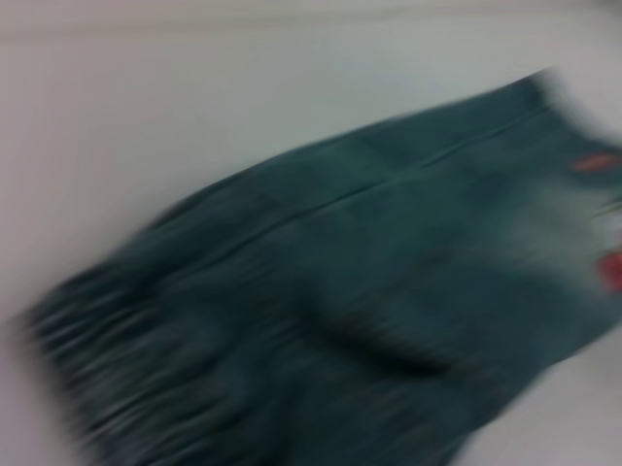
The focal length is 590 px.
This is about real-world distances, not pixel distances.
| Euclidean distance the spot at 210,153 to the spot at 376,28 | 22.2 centimeters |
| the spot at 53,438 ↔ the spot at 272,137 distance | 20.2 centimeters |
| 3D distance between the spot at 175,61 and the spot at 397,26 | 21.0 centimeters |
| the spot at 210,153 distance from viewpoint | 32.6 centimeters |
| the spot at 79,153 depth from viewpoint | 29.8 centimeters |
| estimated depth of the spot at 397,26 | 49.1 centimeters |
